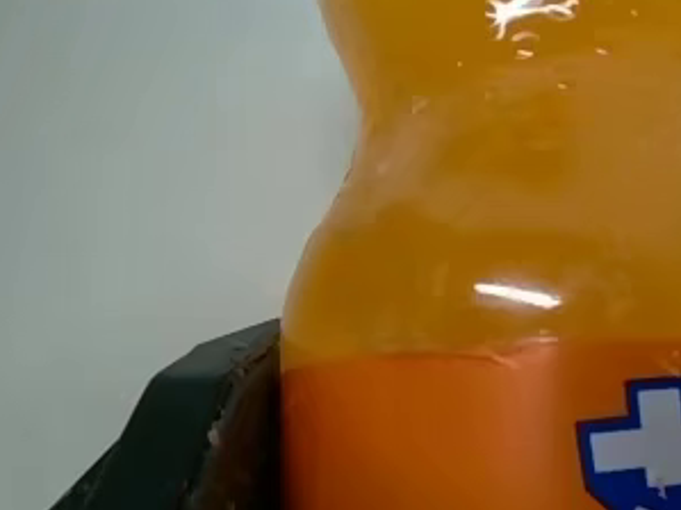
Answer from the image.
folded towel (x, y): No folded towel visible.
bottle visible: True.
